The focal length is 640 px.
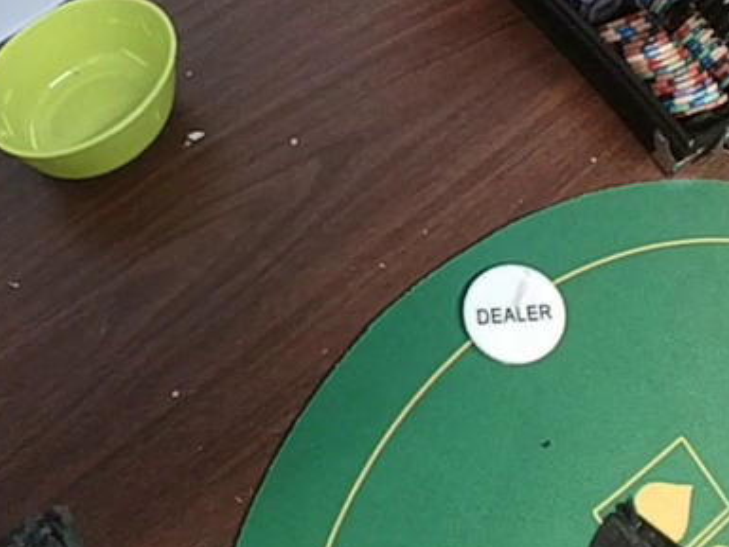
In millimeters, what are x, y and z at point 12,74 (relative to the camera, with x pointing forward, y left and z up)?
(306, 197, 109)

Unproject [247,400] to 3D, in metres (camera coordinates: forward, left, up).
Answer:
(0.274, 0.051, -0.056)

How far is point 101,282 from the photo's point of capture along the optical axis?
29.8 cm

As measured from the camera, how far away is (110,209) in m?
0.315

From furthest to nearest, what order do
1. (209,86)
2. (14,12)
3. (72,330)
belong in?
(14,12), (209,86), (72,330)

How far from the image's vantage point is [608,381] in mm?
272

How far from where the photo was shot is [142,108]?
28.1cm

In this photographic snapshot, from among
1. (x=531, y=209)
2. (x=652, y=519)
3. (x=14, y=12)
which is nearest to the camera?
(x=652, y=519)

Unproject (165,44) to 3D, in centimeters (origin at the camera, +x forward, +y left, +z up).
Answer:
(30.5, 10.3, 11.9)

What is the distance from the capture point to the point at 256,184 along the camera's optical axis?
0.320m

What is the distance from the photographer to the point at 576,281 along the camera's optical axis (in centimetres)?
29.2

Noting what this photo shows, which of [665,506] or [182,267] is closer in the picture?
[665,506]

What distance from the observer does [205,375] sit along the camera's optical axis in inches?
10.99

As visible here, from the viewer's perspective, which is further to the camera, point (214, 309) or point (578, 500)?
point (214, 309)

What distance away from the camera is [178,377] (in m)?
0.279

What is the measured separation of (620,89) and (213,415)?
26.8cm

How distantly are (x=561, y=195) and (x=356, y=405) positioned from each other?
0.148 m

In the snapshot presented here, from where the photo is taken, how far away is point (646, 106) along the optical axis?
30.8 centimetres

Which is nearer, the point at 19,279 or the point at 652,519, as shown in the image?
the point at 652,519

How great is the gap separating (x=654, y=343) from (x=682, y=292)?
0.032 metres

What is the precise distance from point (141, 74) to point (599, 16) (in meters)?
0.267

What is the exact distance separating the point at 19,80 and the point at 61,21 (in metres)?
0.042

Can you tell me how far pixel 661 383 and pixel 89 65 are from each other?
1.146 ft
